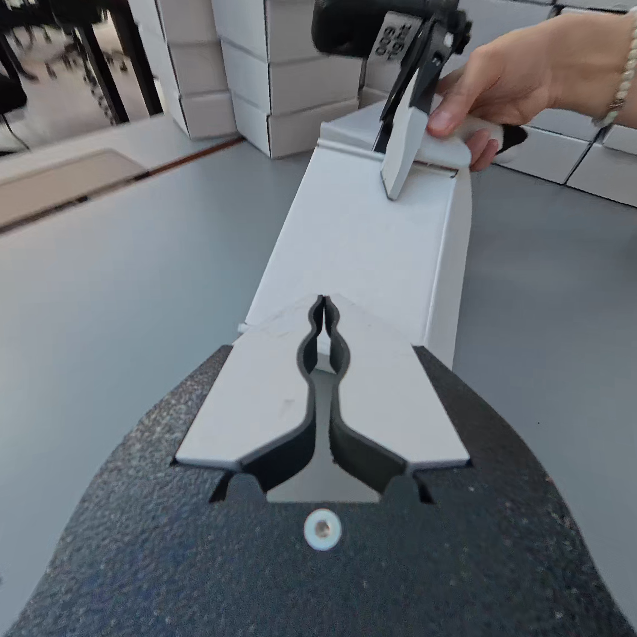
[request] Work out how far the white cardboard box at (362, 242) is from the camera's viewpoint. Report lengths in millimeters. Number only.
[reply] 192
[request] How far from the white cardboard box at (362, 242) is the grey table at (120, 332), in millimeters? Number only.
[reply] 197
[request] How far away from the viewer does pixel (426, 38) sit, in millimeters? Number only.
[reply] 219
